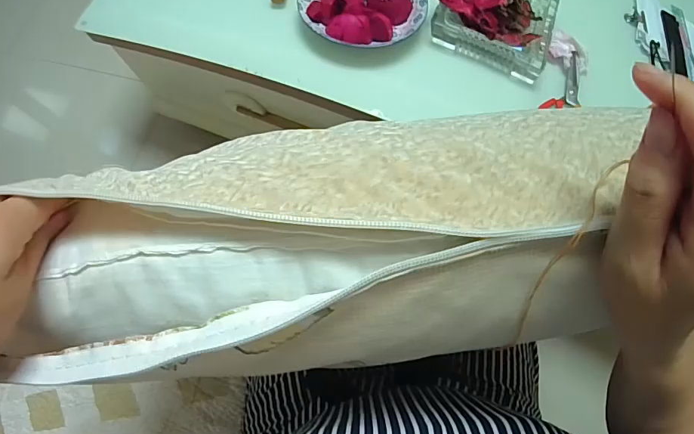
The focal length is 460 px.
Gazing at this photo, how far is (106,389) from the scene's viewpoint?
559 millimetres

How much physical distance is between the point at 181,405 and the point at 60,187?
47.3cm

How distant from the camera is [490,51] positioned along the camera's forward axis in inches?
24.93

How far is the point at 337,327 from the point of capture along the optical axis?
21.0cm

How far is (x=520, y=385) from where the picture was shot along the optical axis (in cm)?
52.6

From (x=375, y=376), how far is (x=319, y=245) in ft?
1.177

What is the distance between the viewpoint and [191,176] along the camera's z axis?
222 mm

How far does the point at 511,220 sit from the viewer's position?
19.6 cm

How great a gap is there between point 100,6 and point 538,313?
0.890 m

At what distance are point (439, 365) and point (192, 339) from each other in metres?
0.399

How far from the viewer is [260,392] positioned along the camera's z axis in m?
0.555

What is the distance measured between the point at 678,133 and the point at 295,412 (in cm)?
49.6

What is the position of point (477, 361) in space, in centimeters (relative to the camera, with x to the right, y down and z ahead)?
(16.7, 17.3, 53.9)

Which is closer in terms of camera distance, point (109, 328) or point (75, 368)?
point (75, 368)

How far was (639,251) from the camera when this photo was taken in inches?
6.21

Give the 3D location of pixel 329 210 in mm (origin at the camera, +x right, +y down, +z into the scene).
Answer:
(-7, -3, 195)

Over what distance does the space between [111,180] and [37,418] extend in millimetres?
567

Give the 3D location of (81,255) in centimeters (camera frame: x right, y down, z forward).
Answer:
(-13.2, 1.7, 20.3)

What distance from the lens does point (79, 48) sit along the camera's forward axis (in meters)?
1.755
